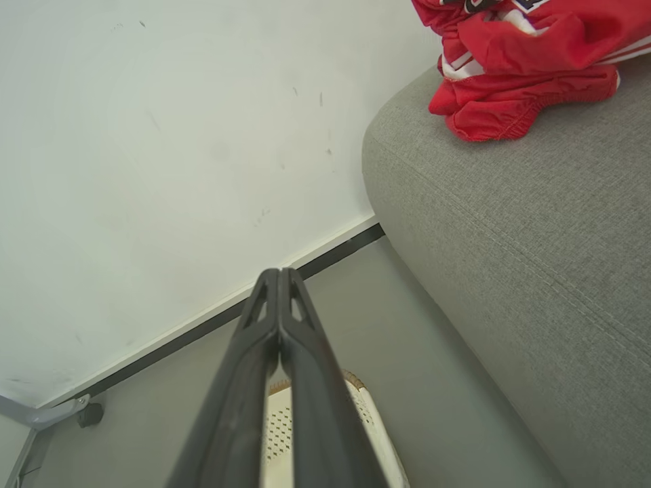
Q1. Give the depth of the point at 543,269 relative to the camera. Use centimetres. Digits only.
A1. 22.6

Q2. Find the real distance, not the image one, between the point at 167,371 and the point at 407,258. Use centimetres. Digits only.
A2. 68.9

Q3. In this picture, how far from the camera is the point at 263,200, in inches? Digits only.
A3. 26.0

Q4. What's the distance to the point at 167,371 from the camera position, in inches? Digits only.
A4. 31.1

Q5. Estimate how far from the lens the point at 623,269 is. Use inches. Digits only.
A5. 7.5

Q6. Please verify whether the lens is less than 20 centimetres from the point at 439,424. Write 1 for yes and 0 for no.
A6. 0

